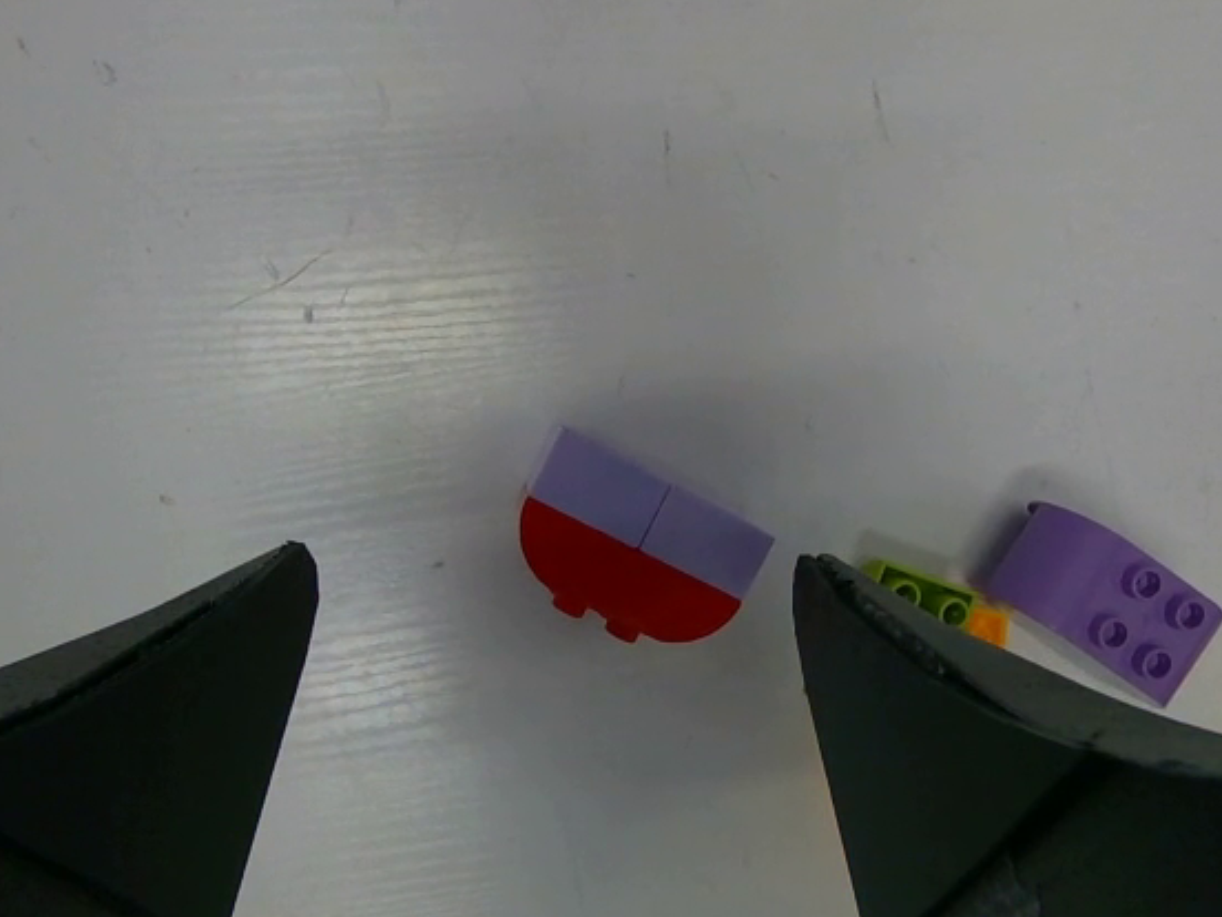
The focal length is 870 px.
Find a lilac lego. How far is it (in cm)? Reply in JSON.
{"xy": [1103, 599], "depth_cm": 23.3}
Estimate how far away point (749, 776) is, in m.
0.267
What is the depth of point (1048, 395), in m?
0.266
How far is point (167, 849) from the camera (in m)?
0.100
